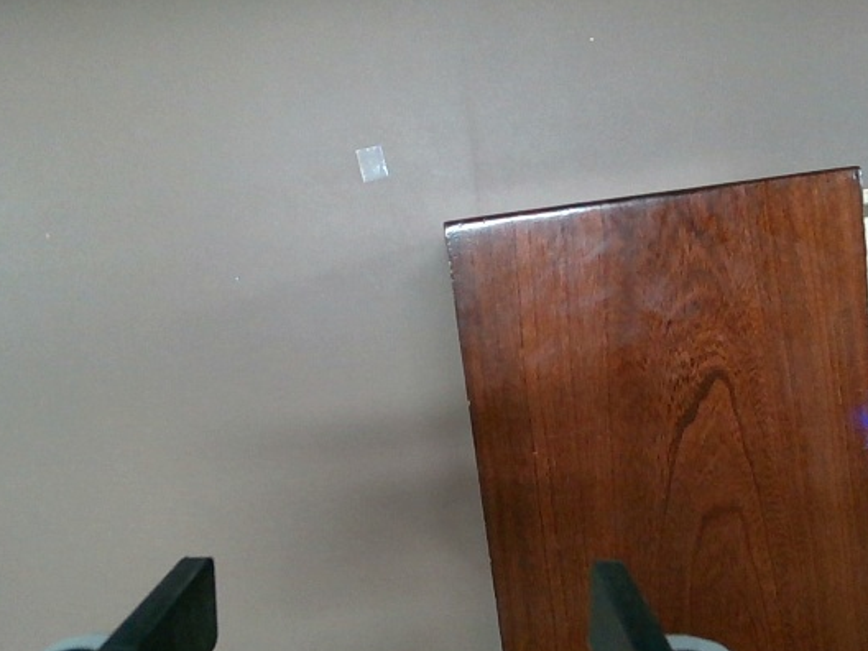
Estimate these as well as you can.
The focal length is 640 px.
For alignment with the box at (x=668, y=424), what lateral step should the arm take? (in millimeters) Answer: right by 151 millimeters
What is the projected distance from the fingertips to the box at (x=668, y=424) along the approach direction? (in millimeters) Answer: ~236 millimeters
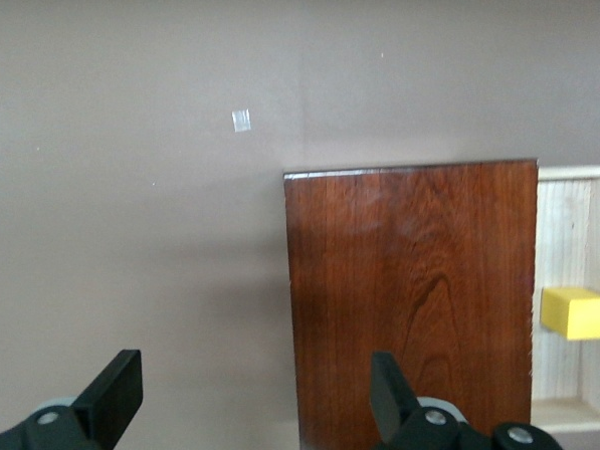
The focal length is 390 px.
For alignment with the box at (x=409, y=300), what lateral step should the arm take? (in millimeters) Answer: right by 143 millimeters
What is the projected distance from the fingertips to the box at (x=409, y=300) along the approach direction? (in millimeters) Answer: ~237 millimeters
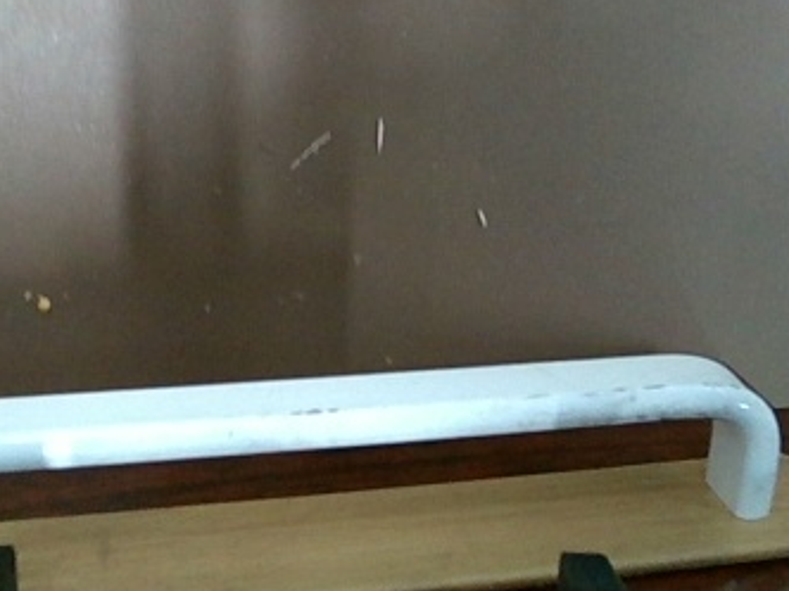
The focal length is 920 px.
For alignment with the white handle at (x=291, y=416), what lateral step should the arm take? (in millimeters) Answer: right by 1 millimeter
